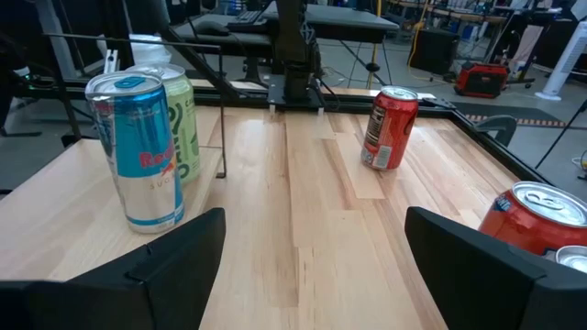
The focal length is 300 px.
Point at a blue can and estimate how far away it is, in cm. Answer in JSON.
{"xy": [138, 151], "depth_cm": 22.3}
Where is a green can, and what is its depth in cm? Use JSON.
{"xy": [181, 120], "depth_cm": 29.3}
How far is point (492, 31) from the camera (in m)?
4.077
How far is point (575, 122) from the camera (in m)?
3.052
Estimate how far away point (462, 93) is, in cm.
356.6
